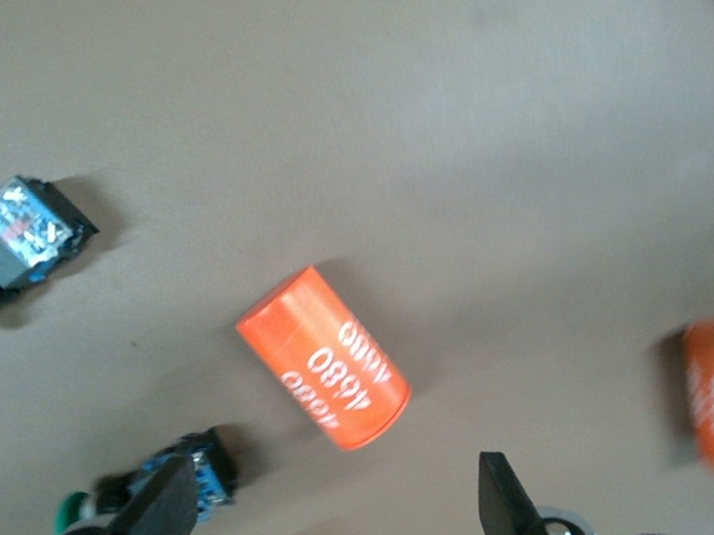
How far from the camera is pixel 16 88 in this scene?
0.229m

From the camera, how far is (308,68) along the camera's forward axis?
24.0 cm

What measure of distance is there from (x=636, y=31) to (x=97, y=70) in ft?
0.896

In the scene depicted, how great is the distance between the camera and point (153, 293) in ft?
0.808

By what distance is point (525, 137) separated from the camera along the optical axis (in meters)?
0.254

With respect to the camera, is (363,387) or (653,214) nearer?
(363,387)

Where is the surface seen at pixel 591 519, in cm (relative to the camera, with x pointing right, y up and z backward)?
(14.5, -15.6, -28.7)

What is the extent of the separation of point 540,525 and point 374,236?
0.169m

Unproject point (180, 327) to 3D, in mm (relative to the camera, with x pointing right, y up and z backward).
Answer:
(-91, -31, -250)

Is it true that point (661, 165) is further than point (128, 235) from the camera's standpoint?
Yes

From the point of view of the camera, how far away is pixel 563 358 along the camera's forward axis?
0.272m

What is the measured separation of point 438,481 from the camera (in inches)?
10.77

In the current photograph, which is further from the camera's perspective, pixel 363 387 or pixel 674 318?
pixel 674 318

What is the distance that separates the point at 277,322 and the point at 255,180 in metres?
0.077

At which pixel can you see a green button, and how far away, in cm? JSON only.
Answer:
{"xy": [68, 513], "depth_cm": 23.2}

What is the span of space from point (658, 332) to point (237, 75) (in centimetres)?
27.3

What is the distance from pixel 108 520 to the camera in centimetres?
11.9

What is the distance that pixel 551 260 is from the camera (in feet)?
0.867
